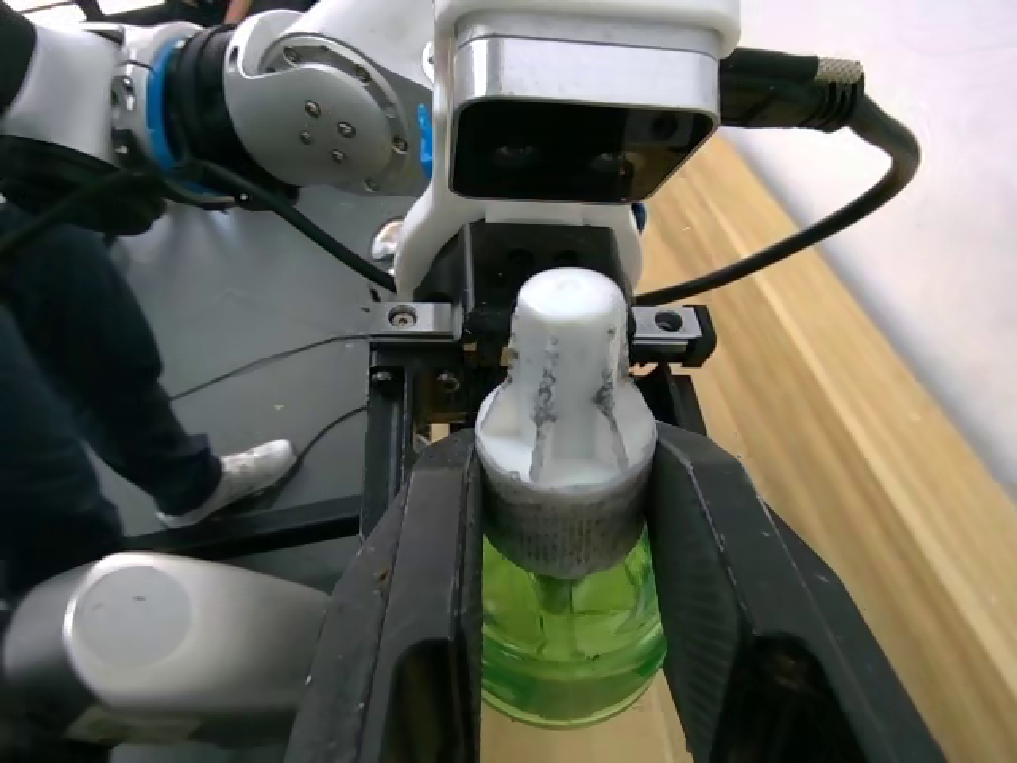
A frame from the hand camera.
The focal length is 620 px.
Prompt: Tell me how long the white cap is, end to end. No need to be exact. Tell me briefly.
Response: 4 cm end to end.

Prompt: Determine whether the white cap is wider than 5 cm.
Response: no

Prompt: Work out whether the white cap or the green liquid bottle is the more distant one. Tell me briefly.
Response: I think the green liquid bottle.

